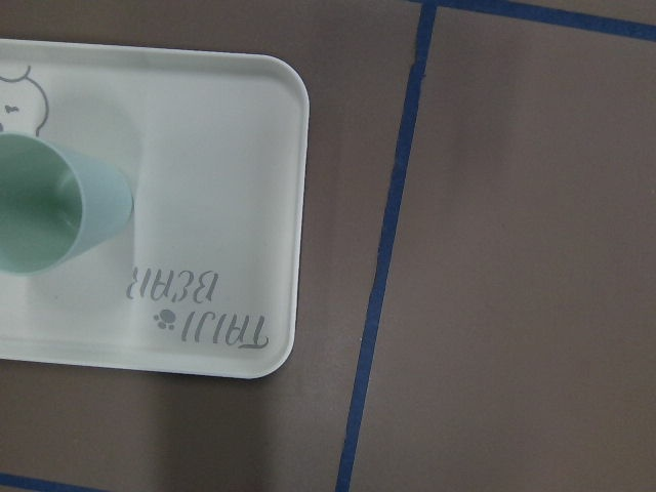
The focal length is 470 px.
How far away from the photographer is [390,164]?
33.0 centimetres

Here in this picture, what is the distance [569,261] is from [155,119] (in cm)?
30.7

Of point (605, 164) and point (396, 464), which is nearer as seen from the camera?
point (605, 164)

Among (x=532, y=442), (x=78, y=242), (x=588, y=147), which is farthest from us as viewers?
(x=532, y=442)

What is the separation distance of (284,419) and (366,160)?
20.0cm

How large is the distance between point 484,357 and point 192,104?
0.274 metres

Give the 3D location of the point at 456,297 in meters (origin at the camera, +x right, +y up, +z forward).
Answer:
(0.091, -0.038, 0.340)

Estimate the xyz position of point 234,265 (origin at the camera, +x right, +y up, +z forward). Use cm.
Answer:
(-6.8, -1.5, 33.9)

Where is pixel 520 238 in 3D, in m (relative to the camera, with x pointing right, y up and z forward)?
(0.135, 0.004, 0.334)

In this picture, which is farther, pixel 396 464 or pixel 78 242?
pixel 396 464

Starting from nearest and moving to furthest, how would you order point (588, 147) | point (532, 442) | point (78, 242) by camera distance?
point (78, 242) < point (588, 147) < point (532, 442)

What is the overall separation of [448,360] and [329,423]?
3.93 inches

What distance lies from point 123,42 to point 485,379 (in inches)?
13.75

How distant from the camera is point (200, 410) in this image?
1.159ft

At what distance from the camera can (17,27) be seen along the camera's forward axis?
0.324m

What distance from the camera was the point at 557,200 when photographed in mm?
331

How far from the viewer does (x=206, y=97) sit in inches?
12.79

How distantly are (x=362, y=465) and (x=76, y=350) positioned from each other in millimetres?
228

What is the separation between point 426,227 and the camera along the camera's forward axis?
1.098ft

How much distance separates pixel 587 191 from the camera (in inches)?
12.98

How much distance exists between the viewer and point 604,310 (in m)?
0.339

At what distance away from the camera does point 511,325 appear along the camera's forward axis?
34.2 centimetres

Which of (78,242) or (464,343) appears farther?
(464,343)
